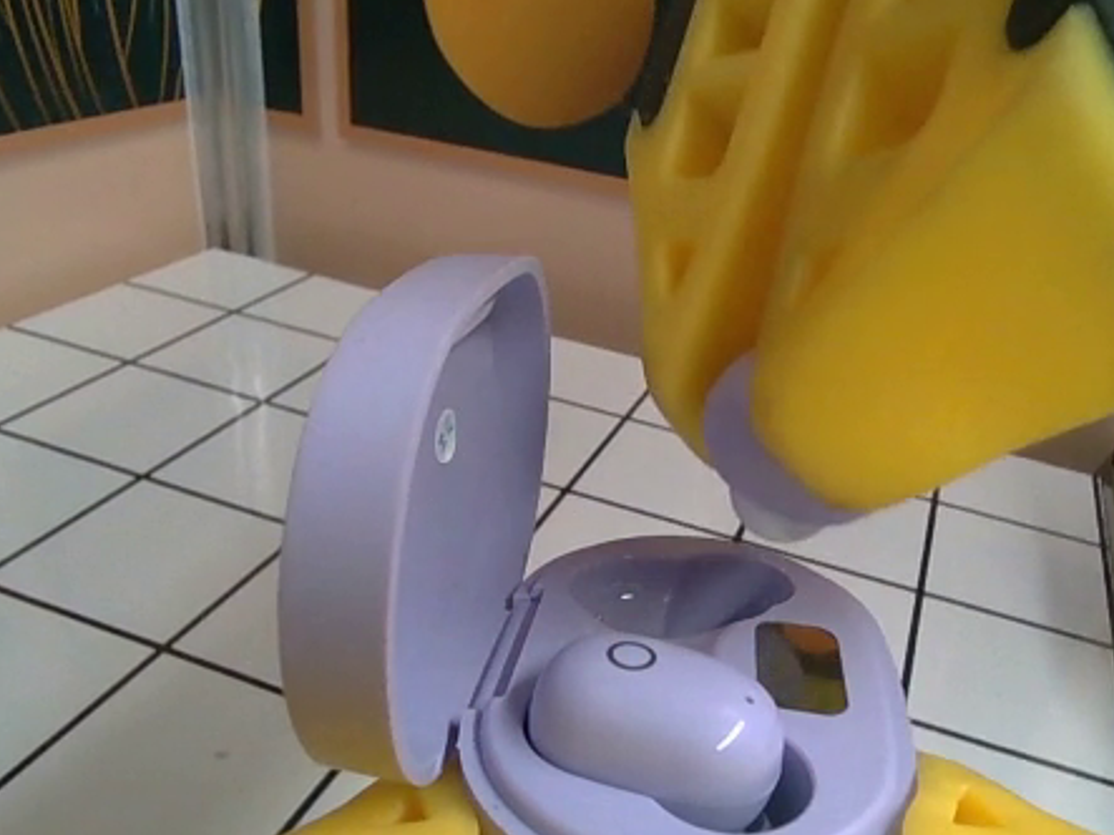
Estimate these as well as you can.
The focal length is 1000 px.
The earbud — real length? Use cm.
2.0 centimeters.
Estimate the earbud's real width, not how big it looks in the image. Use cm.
1.2 centimeters.
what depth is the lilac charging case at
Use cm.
8.5 centimeters.
